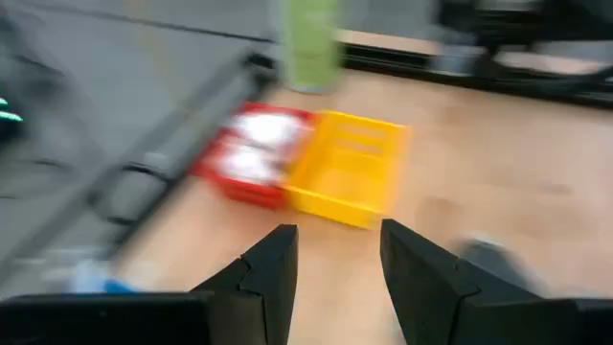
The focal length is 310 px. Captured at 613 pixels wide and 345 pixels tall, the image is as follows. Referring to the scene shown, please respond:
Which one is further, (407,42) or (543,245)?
(407,42)

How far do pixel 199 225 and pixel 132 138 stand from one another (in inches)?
70.60

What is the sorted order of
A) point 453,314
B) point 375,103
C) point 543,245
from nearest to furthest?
point 453,314 < point 543,245 < point 375,103

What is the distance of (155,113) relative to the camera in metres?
2.054

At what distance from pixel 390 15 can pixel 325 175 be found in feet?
8.199

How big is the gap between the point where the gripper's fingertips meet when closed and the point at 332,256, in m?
0.251

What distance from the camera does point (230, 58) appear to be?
2.554 m

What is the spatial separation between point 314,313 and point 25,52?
3.340m

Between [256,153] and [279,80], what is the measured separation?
0.278 metres

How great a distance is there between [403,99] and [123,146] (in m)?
1.810

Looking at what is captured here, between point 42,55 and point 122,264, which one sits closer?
point 122,264

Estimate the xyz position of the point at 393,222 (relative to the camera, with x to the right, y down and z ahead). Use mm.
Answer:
(28, 16, 103)

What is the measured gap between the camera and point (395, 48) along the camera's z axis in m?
0.657

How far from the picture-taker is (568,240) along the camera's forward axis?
35.0 cm

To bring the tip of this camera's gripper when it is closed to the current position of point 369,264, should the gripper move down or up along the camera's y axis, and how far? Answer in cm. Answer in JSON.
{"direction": "down", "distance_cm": 7.8}

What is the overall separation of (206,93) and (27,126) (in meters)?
1.147

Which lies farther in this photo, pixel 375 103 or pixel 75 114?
pixel 75 114

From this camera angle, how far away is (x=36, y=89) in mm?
2307

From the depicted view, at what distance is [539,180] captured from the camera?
1.353 feet

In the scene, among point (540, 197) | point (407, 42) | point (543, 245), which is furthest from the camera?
point (407, 42)

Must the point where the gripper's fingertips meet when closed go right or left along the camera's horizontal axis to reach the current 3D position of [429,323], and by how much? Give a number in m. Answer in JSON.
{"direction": "right", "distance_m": 0.018}

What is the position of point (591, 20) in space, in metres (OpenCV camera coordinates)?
(0.268, -0.147, 0.292)

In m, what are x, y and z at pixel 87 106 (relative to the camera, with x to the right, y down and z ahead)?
(-1.544, -0.478, 2.143)

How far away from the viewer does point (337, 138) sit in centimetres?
45.6

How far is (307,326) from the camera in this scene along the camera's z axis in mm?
300

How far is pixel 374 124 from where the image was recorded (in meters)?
0.423

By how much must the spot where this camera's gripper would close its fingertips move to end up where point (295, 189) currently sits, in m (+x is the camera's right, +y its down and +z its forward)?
(-0.025, -0.004, 0.240)
